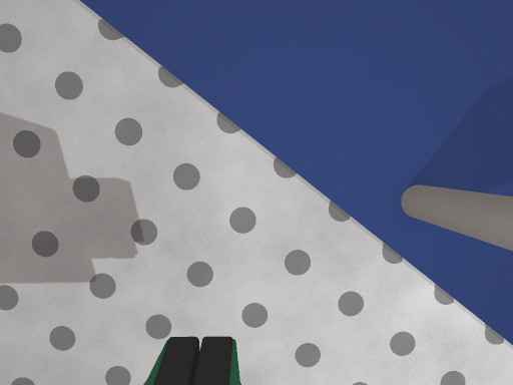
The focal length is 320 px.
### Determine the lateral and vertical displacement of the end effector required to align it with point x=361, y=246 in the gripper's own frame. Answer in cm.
7.4 cm to the right, then 0.8 cm up

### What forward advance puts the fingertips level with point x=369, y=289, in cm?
5.6 cm

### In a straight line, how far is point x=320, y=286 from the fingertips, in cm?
7.8 cm

